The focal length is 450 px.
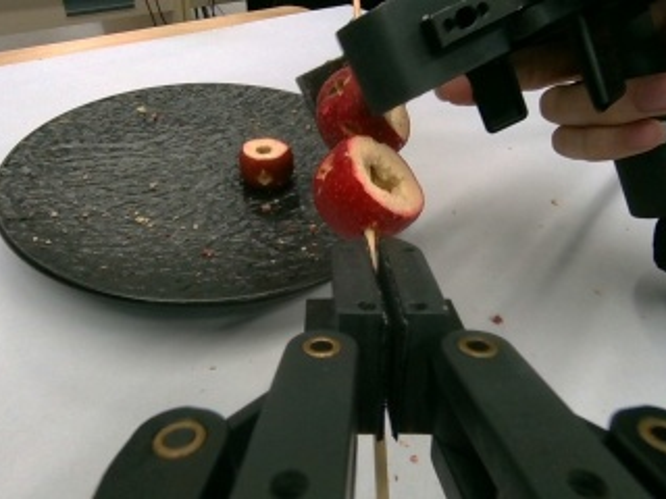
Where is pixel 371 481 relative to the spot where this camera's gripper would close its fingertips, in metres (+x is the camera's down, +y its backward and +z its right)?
(0.070, -0.036, 0.005)

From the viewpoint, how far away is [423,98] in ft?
1.293

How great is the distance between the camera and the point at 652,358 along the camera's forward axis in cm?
20.0

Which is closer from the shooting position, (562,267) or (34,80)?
(562,267)

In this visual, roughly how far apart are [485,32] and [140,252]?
160mm

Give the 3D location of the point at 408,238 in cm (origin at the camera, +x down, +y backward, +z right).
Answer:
(-0.6, -24.8, 4.2)

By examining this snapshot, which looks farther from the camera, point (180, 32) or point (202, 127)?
point (180, 32)

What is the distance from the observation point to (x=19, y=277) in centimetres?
19.8

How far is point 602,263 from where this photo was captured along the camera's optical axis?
24.7 centimetres

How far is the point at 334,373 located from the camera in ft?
0.214

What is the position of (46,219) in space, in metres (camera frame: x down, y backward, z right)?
(-0.014, -0.200, -0.129)

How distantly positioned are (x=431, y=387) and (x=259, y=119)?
0.259 metres

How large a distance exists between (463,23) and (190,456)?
0.403ft

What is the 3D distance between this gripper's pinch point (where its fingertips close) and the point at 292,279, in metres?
0.079

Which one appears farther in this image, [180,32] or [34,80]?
[180,32]

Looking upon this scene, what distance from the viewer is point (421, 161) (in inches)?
12.36

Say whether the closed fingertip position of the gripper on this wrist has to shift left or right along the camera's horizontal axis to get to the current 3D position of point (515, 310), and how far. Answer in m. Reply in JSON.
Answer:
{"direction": "right", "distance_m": 0.078}

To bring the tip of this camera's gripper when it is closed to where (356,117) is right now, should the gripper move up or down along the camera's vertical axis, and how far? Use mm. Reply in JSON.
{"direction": "up", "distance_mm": 49}

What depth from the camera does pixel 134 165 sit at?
0.252 meters

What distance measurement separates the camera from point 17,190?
0.209m

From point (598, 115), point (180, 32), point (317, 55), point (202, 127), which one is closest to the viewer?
point (598, 115)

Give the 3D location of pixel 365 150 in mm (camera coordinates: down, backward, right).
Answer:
(-25, -113, 8)

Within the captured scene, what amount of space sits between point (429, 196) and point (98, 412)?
0.209m

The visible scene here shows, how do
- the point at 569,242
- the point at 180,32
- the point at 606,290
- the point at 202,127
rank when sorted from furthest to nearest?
the point at 180,32 → the point at 202,127 → the point at 569,242 → the point at 606,290

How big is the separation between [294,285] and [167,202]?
0.308 ft

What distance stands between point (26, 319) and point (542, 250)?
0.828ft

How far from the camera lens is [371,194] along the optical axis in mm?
103
